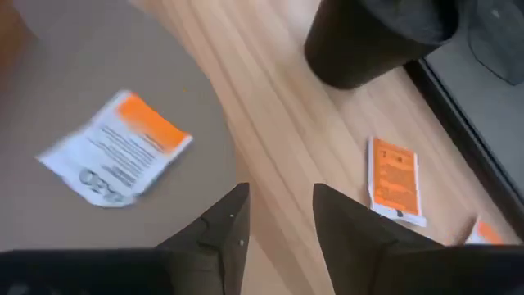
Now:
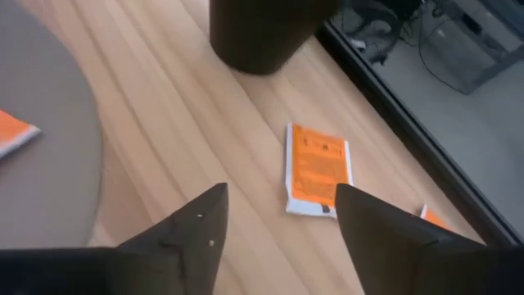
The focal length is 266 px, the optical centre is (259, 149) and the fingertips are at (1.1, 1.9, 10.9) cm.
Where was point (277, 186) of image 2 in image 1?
[361, 191]
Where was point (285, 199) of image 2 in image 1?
[368, 203]
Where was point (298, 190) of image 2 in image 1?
[378, 196]
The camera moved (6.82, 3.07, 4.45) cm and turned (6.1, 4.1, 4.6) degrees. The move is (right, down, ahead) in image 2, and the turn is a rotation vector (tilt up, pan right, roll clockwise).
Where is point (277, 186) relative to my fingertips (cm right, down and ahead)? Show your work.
Match in image 1: (361, 191)
Lens distortion: small
Corrected for the turn = (361, 191) rotated by (-6.1, -4.1, -4.6) degrees = (346, 212)
Disparity in x = 346 - 277 = 69 px
Pixels from centre = 346 - 259 = 87 px
Depth = (focal length * move right - pixels from centre * move ahead) / disparity = (266 * 6.82 - 87 * 4.45) / 69 = (1814.12 - 387.15) / 69 = 1426.97 / 69 = 20.7 cm
Right of the camera = (x - centre x) * depth / focal length = (277 - 259) * 20.7 / 266 = 1.4 cm
Down from the camera = (y - centre y) * depth / focal length = (186 - 149) * 20.7 / 266 = 2.9 cm
Offset = (right, down, depth) - fingertips = (1.4, 2.9, 20.7) - (1.1, 1.9, 10.9) = (0.3, 1.0, 9.8) cm
Would the fingertips close on that exact spot? no
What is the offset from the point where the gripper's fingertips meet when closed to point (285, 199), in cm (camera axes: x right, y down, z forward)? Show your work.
Match in image 1: (368, 203)
Lens distortion: small
Corrected for the turn = (368, 203) rotated by (-6.1, -4.1, -4.6) degrees = (354, 223)
Disparity in x = 354 - 285 = 69 px
Pixels from centre = 354 - 259 = 95 px
Depth = (focal length * move right - pixels from centre * move ahead) / disparity = (266 * 6.82 - 95 * 4.45) / 69 = (1814.12 - 422.75) / 69 = 1391.37 / 69 = 20.2 cm
Right of the camera = (x - centre x) * depth / focal length = (285 - 259) * 20.2 / 266 = 2.0 cm
Down from the camera = (y - centre y) * depth / focal length = (199 - 149) * 20.2 / 266 = 3.8 cm
Offset = (right, down, depth) - fingertips = (2.0, 3.8, 20.2) - (1.1, 1.9, 10.9) = (0.9, 1.9, 9.3) cm
Would the fingertips close on that exact spot? no
